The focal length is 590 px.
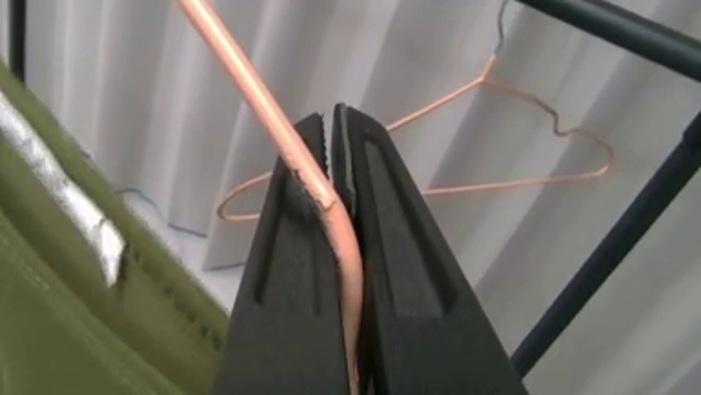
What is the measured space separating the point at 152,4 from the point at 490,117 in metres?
0.808

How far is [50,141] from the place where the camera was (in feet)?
0.422

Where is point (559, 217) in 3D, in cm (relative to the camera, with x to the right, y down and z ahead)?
(40.9, 3.7, 122.6)

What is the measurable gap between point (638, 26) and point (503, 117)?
70.3 cm

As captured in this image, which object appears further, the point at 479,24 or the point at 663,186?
the point at 479,24

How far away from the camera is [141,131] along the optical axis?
1.537 m

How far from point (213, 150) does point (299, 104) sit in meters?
0.305

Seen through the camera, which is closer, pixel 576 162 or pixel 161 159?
pixel 576 162

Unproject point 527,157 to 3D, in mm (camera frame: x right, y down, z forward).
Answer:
(329, -78, 1157)

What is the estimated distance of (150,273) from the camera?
0.126 metres

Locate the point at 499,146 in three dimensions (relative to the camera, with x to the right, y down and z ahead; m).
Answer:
(0.281, -0.099, 1.164)

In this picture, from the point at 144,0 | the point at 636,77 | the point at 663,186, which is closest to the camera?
the point at 663,186

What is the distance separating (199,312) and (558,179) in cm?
110.4

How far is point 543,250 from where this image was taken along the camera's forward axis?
1279 millimetres

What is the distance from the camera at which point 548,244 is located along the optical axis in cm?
126.7

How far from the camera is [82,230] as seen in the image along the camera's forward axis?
0.129 m

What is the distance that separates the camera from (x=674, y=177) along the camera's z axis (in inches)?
18.85

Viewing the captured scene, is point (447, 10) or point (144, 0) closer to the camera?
point (447, 10)

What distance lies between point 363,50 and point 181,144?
57.5 cm

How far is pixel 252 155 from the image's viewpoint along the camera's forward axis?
54.40 inches

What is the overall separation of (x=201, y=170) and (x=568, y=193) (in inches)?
34.32

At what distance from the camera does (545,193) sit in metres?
1.189

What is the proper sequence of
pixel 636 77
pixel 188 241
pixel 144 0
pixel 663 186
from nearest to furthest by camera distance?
pixel 663 186 → pixel 636 77 → pixel 144 0 → pixel 188 241
